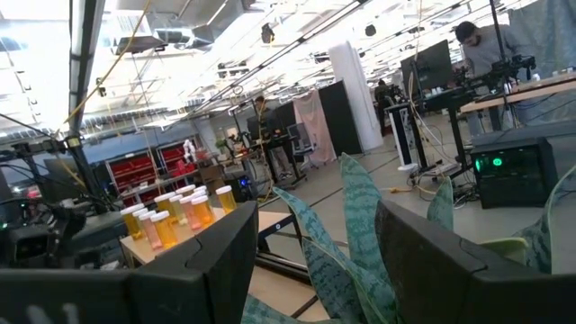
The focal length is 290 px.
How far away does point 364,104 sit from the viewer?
4888 millimetres

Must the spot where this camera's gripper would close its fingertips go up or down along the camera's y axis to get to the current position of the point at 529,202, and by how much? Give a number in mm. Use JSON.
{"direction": "down", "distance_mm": 268}

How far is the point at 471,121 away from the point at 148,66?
15.169 ft

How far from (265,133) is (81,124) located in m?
2.790

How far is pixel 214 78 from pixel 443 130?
12.280 feet

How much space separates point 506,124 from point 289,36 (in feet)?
12.542

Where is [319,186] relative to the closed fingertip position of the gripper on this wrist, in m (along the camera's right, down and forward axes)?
(0.404, 0.331, 4.316)

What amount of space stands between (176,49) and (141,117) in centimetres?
125.5

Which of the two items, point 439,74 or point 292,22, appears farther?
point 292,22

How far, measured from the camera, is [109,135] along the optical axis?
4572 mm

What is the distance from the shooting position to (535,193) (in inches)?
84.00

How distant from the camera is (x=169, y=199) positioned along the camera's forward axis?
24.73 inches

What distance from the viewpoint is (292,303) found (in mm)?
495

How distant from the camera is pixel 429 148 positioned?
402.9 centimetres

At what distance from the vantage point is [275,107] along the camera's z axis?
5010mm

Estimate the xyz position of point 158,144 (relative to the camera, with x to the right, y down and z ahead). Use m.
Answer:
(-2.195, -0.312, 4.897)

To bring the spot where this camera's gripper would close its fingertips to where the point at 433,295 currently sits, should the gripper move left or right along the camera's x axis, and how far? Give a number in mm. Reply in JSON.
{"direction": "right", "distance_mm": 24}

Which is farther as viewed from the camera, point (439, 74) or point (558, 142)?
point (439, 74)

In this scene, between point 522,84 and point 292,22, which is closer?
point 522,84

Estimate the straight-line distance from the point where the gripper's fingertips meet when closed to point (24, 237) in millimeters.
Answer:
599

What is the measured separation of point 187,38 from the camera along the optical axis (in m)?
4.147

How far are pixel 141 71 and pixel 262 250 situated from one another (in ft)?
16.115

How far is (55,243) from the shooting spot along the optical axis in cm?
53.5

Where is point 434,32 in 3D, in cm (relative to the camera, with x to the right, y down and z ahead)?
(218.9, -199.7, 449.4)

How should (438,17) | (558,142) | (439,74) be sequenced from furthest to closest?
(438,17) → (439,74) → (558,142)

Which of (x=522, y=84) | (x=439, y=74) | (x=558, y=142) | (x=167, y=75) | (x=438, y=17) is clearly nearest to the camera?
(x=558, y=142)

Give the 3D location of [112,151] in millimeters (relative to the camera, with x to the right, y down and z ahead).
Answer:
(-2797, -181, 4587)
